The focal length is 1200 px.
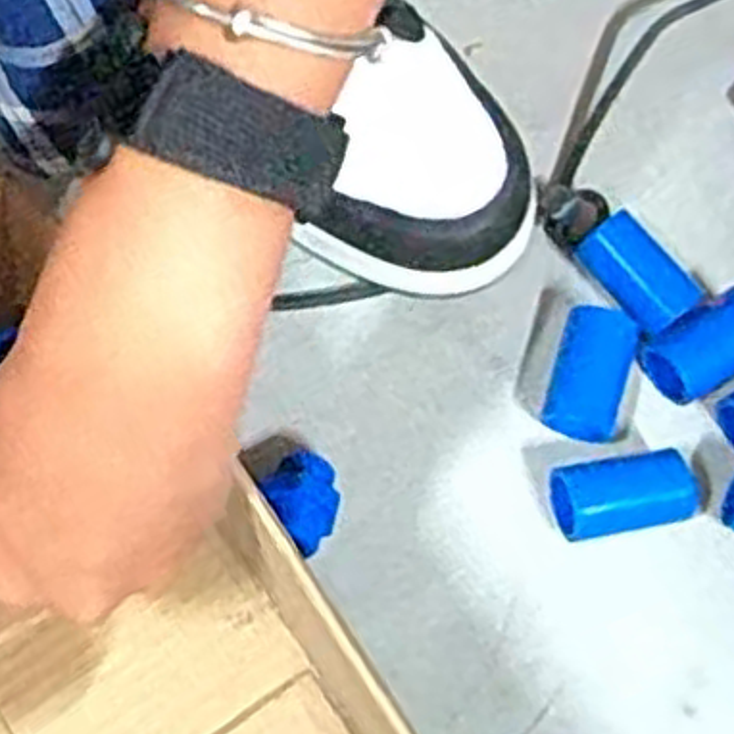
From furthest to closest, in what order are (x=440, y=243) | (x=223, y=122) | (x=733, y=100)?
(x=733, y=100)
(x=440, y=243)
(x=223, y=122)

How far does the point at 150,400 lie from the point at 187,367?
0.011m

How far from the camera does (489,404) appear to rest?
44.9 cm

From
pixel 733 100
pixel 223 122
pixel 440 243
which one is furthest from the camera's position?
pixel 733 100

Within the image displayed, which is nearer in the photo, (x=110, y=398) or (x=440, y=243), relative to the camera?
(x=110, y=398)

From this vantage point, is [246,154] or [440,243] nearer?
[246,154]

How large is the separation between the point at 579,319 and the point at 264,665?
0.558ft

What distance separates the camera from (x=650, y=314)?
1.473ft

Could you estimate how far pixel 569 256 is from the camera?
466 millimetres

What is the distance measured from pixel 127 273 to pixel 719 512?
270 mm

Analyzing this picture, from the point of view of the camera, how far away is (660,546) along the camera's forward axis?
44.5 cm

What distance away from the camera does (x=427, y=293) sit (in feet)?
1.452

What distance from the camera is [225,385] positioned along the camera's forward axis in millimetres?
277

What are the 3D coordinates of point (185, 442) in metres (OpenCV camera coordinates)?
(-0.043, 0.018, 0.281)

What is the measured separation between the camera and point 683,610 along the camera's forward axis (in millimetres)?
441

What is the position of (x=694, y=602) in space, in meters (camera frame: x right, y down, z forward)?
(0.116, 0.083, 0.442)

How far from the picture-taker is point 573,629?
1.420 ft

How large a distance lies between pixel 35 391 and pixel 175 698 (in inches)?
6.69

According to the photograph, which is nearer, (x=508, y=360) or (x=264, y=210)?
(x=264, y=210)

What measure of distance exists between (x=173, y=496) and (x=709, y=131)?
0.297 meters

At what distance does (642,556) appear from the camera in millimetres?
443

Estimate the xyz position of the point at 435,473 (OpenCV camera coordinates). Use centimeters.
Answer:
(2.4, 3.8, 44.2)

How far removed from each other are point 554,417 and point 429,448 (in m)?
0.048
